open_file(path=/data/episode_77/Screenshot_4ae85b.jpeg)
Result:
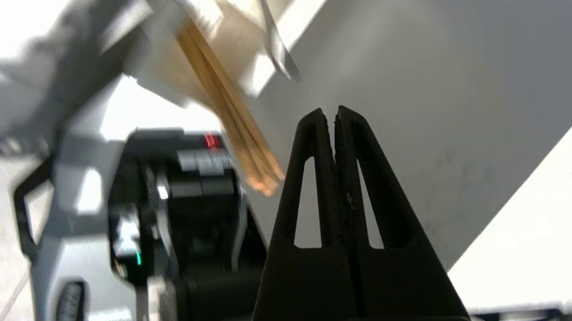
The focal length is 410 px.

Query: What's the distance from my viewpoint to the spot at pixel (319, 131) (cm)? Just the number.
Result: 12.5
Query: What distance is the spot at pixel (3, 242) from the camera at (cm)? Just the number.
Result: 95.0
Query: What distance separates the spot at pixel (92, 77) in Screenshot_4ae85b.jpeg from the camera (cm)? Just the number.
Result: 82.3
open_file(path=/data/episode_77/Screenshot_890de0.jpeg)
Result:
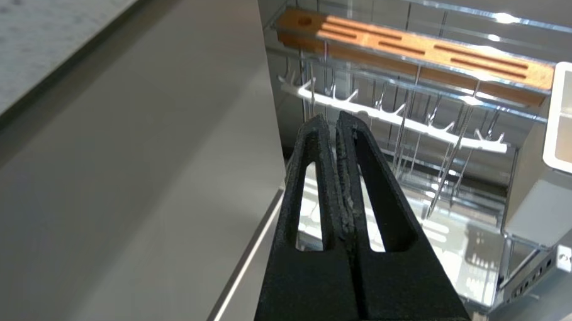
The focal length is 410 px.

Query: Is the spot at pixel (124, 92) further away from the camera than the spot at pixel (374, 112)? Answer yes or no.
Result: no
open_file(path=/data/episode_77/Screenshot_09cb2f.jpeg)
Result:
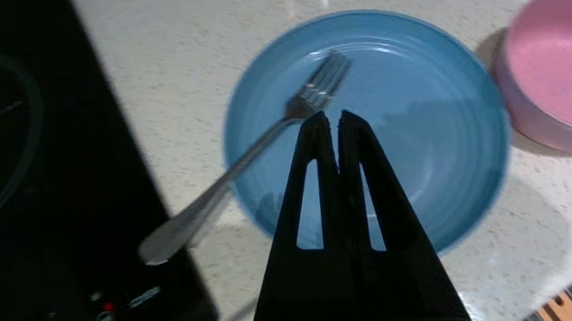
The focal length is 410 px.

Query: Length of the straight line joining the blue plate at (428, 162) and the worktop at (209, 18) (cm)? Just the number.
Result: 23.1
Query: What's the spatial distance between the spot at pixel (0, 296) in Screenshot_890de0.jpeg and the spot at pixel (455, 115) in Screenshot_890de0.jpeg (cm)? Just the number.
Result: 52.2
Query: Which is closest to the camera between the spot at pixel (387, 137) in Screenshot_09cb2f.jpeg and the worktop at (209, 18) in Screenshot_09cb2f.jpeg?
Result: spot at pixel (387, 137) in Screenshot_09cb2f.jpeg
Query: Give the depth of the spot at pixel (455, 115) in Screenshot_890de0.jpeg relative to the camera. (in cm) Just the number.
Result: 54.9
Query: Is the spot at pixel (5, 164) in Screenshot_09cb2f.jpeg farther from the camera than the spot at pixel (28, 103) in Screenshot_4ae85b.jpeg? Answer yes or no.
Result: no
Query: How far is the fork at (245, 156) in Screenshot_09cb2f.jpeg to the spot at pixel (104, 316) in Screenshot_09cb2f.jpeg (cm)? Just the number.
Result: 14.8
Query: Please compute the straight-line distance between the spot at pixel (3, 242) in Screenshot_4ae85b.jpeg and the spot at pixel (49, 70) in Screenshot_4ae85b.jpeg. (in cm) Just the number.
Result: 43.6
